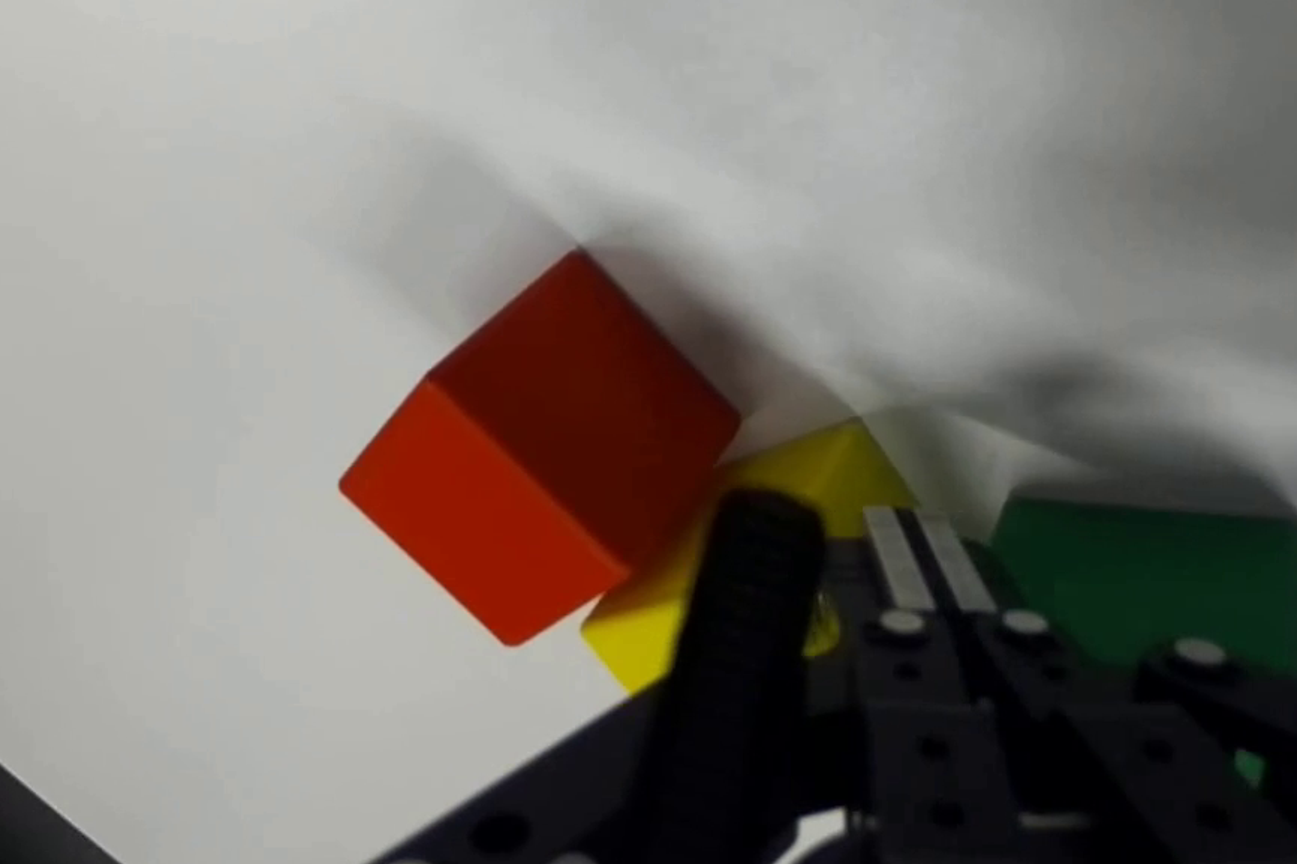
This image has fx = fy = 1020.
would the red cube located at (538, 452) be more than 0.033 m across yes
Between the white tabletop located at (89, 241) and the red cube located at (538, 452), which is at greater depth? white tabletop
How far away does the green cube located at (1155, 574) sit from the point where this was shot, in m? Digits only. 0.174
How far is the yellow cube located at (831, 476) from me, looking through this camera, in m? Digits only. 0.194
